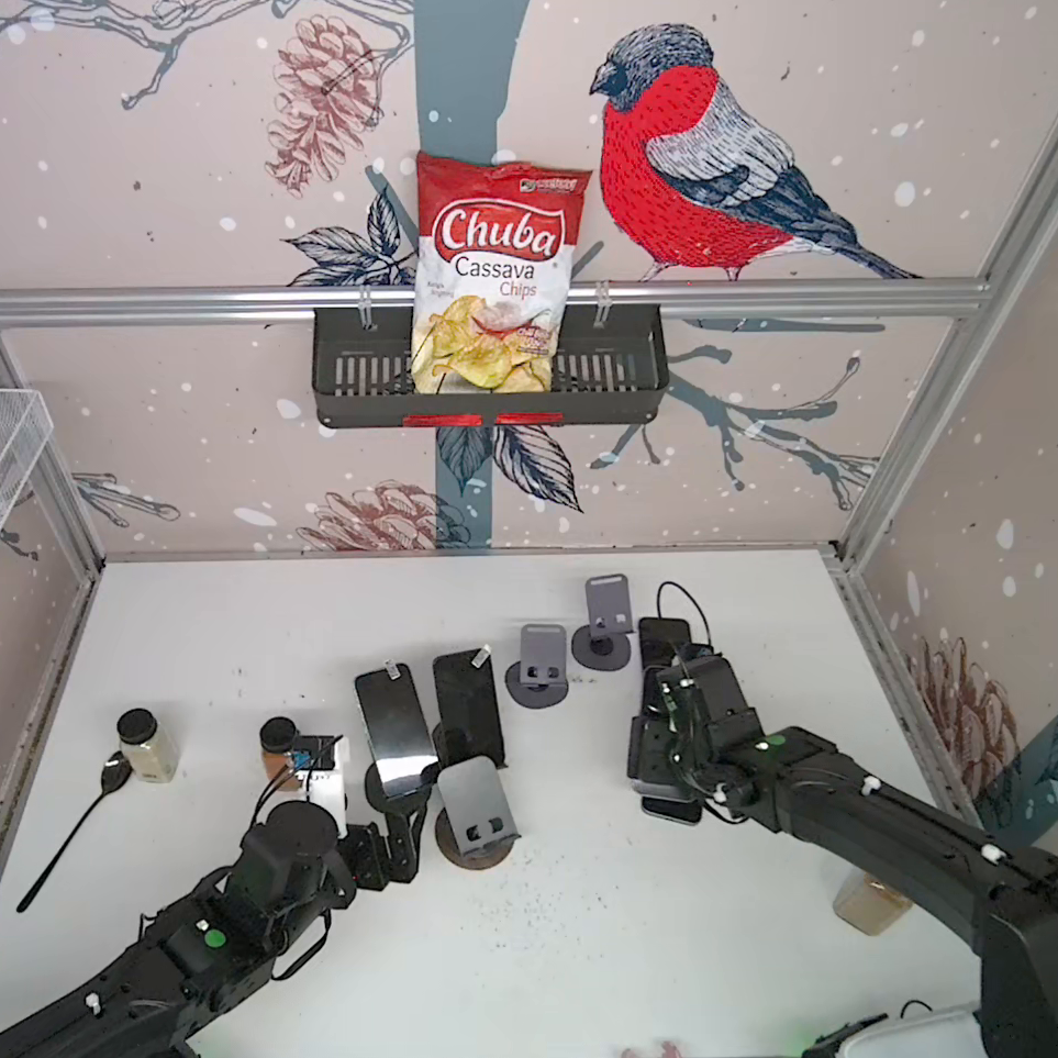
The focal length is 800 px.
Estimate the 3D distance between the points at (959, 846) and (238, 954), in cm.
49.4
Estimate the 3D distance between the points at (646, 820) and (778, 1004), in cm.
22.8
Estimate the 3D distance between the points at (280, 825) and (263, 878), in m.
0.041
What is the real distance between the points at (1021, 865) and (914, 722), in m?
0.687
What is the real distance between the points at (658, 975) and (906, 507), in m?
0.775
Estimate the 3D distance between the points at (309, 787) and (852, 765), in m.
0.440
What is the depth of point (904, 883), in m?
0.528
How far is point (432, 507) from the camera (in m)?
1.226
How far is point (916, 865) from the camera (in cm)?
51.5
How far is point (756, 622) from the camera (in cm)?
115.7
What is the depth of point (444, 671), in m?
0.940
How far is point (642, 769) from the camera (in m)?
0.819
